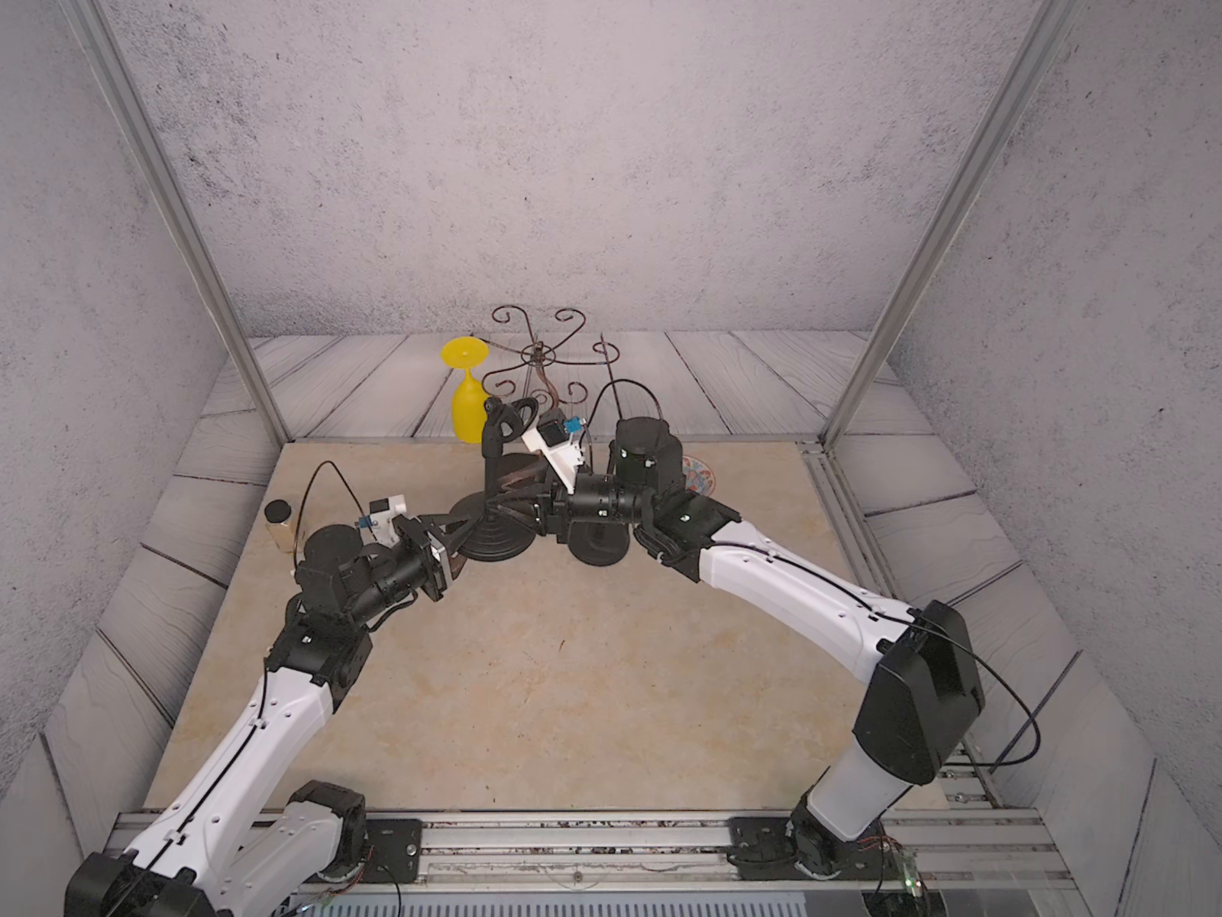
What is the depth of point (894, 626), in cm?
46.7
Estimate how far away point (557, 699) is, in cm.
88.2
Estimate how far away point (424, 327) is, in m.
1.072
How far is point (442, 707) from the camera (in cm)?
87.7
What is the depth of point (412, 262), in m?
0.979
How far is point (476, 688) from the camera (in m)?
0.893
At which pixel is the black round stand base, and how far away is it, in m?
(603, 543), 1.064 m
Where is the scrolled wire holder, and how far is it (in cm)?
(545, 358), 92.1 cm
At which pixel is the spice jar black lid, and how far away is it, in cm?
(278, 510), 99.2 cm
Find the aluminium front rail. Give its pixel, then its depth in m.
(380, 855), 0.739 m
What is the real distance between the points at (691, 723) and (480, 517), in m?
0.458
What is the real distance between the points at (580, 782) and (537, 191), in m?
0.874
